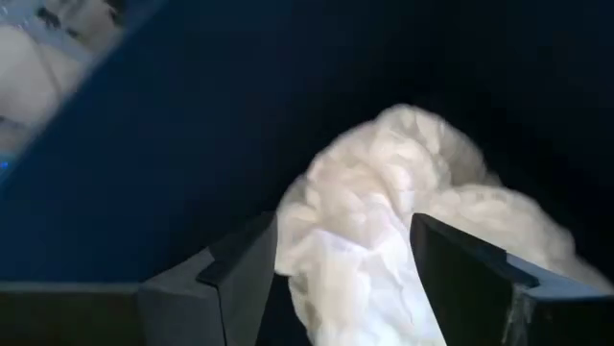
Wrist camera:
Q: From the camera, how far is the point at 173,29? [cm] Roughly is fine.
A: 13
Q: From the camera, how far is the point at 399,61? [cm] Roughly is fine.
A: 25
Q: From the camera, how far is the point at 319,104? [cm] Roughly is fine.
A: 23
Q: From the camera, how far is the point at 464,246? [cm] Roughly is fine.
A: 8
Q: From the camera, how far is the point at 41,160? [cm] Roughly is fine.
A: 13
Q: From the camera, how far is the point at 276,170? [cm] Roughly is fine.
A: 25
